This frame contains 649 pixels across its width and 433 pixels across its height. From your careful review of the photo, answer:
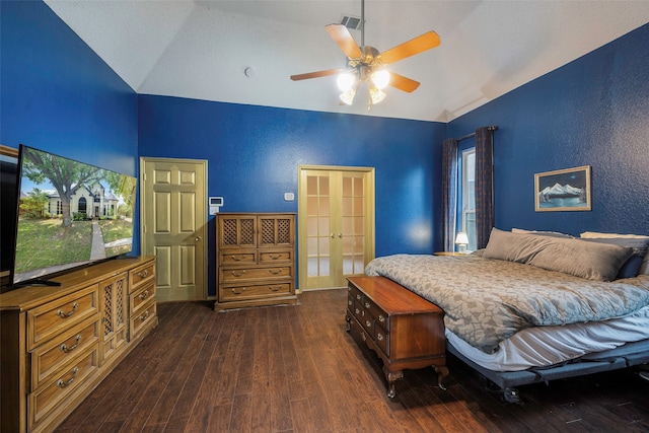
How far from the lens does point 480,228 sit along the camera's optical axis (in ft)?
12.8

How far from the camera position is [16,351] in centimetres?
134

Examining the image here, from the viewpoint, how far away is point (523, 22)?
2.85m

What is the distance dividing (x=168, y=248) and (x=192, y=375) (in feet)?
7.53

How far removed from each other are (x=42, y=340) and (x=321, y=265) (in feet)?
11.1

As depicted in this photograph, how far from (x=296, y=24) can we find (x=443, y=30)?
76.9 inches

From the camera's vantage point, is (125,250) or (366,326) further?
(125,250)

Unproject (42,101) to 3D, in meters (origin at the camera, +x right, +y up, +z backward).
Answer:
(-2.33, 0.95, -2.11)

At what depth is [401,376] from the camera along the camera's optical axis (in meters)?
1.80

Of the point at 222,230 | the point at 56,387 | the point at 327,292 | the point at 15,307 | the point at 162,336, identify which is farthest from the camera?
the point at 327,292

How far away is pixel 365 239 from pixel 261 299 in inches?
81.9

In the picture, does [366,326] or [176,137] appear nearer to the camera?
[366,326]

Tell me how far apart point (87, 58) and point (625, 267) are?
17.6 feet

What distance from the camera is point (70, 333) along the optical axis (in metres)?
1.66

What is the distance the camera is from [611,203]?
2.59 m

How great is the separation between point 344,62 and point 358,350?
3.74 m

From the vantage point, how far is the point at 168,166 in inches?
150

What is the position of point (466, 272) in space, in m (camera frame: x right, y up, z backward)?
(1.32, -0.52, -2.36)

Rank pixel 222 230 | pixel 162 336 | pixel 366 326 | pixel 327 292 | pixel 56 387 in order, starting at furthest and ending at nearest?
1. pixel 327 292
2. pixel 222 230
3. pixel 162 336
4. pixel 366 326
5. pixel 56 387

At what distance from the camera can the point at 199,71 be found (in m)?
3.59

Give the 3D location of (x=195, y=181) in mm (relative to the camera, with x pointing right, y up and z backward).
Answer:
(-1966, 540, -3881)

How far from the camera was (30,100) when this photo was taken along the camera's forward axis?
6.58ft

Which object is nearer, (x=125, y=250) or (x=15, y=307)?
(x=15, y=307)
